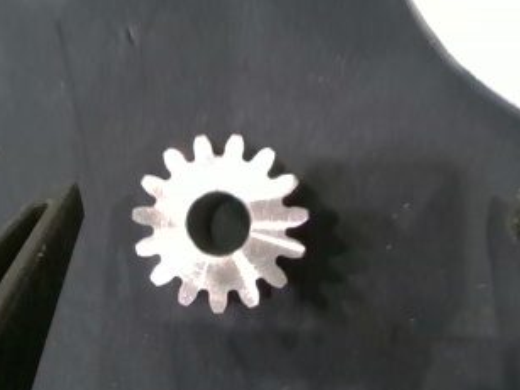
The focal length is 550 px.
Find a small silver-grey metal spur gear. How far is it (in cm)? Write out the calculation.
Pixel: (214, 178)
Endpoints: (143, 224), (300, 224)
Apparent span = 300 - 143 = 157 px
True span ≈ 3.8 cm
Distance from the camera = focal length * true span / apparent span = 550 * 3.8 / 157 = 13.3 cm
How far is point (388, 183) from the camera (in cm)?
15.1
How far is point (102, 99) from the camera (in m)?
0.16
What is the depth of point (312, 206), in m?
0.15
